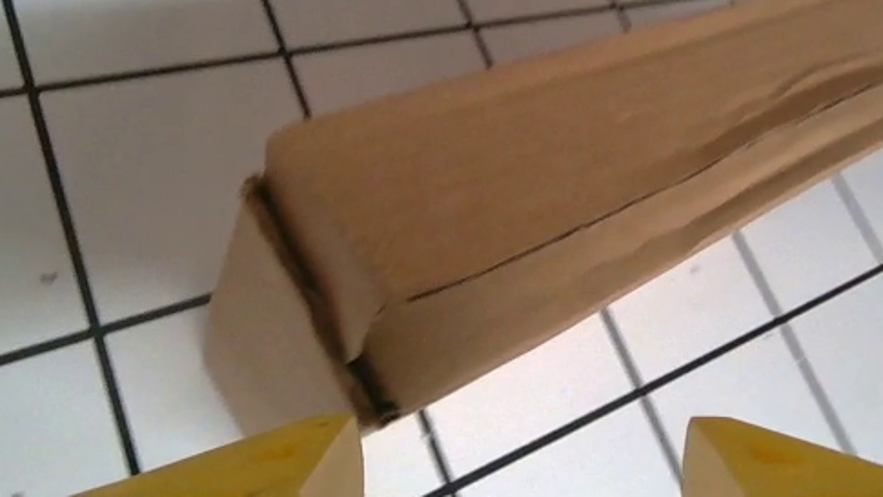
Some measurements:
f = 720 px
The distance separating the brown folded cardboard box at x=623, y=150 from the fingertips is 7.6cm.
